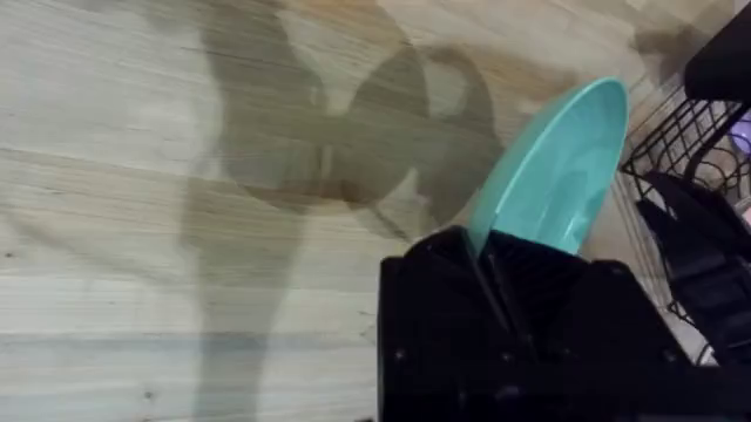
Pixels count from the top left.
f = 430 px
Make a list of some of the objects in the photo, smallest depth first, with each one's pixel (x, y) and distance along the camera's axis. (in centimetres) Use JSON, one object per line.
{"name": "black wire basket", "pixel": [695, 141], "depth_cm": 57.3}
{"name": "purple object", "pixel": [741, 133], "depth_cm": 59.5}

